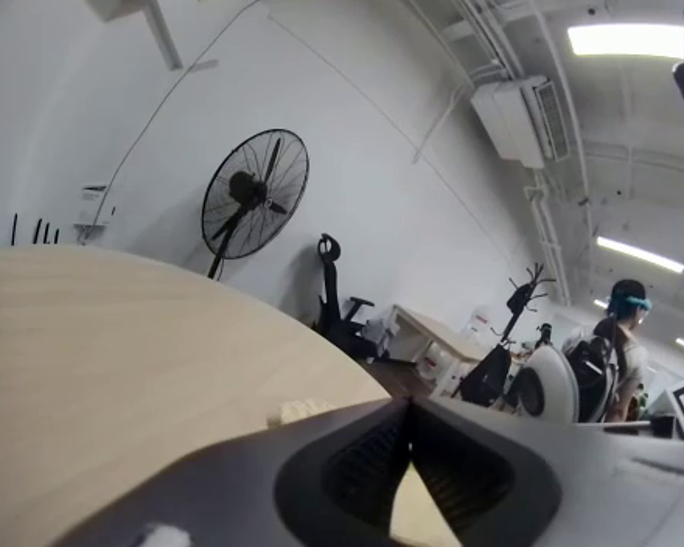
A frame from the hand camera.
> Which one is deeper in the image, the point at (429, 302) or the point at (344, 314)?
The point at (429, 302)
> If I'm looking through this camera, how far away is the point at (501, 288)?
3.49 meters
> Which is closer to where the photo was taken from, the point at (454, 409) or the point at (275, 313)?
The point at (454, 409)
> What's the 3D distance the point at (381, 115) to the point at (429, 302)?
2.10 meters
